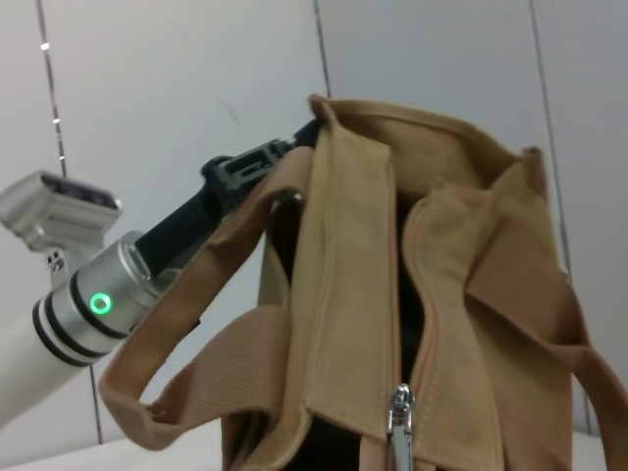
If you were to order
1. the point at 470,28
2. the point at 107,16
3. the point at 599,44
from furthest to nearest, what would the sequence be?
the point at 107,16 → the point at 470,28 → the point at 599,44

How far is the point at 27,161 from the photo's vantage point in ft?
2.393

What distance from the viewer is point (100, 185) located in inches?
30.17

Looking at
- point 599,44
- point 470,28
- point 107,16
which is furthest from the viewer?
point 107,16

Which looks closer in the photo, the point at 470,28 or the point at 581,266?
the point at 581,266

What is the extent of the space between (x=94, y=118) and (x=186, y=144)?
0.121 metres

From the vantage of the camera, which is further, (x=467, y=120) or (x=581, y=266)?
(x=467, y=120)

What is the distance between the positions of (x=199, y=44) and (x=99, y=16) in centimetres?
13.4

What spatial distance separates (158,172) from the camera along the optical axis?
0.803 meters

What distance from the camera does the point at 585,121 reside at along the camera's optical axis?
57.4 cm

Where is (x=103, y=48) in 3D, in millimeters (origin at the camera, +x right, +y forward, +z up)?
(-284, 785, 246)

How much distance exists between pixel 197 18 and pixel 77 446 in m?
0.591

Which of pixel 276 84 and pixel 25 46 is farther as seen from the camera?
pixel 276 84

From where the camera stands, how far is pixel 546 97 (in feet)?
1.993

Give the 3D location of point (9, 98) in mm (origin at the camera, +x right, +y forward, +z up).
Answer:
(-377, 726, 167)

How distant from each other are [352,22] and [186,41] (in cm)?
23.8

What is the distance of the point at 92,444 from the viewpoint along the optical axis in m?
0.732

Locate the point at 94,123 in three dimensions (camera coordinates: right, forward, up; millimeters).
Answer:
(-291, 771, 146)

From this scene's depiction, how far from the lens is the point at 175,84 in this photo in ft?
2.708

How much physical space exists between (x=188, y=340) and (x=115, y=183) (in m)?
0.229

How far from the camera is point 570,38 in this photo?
57.8 cm

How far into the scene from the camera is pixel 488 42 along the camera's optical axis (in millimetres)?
662

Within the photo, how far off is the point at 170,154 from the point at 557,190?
49.5 cm
